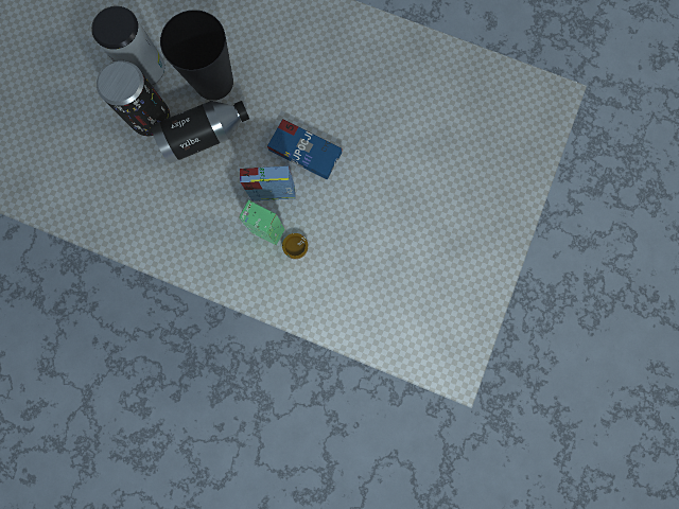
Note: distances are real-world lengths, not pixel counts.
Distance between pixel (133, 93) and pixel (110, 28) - 105 millimetres
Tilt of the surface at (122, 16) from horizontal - 1°
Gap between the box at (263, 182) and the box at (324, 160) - 33 millimetres
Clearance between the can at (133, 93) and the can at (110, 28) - 19 millimetres
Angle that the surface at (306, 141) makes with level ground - 0°
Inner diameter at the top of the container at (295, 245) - 31 millimetres
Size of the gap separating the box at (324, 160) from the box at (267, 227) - 101 millimetres
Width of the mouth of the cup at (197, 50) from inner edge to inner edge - 89 millimetres
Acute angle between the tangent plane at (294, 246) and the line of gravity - 89°
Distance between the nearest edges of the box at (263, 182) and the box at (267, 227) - 27 millimetres
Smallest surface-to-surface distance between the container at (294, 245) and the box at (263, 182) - 58 millimetres
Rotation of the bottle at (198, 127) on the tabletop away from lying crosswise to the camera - 24°
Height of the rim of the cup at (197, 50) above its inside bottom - 122 millimetres
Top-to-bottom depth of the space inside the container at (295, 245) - 12 millimetres
